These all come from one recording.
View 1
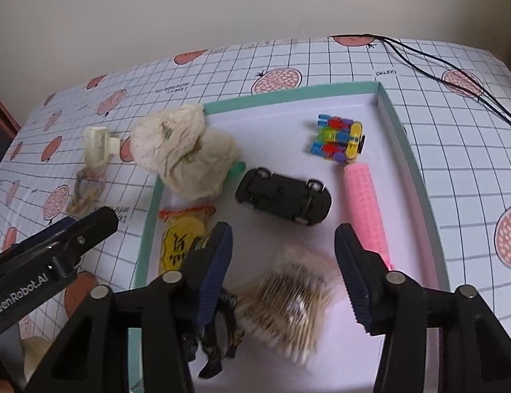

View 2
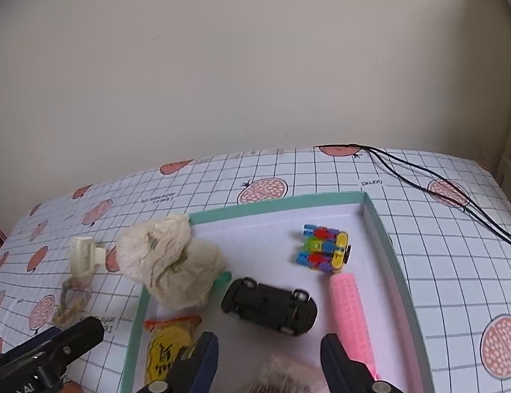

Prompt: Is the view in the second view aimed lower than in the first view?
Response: no

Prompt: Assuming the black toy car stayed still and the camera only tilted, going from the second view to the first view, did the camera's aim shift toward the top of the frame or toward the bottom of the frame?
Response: toward the bottom of the frame

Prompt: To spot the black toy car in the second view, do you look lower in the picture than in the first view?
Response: yes

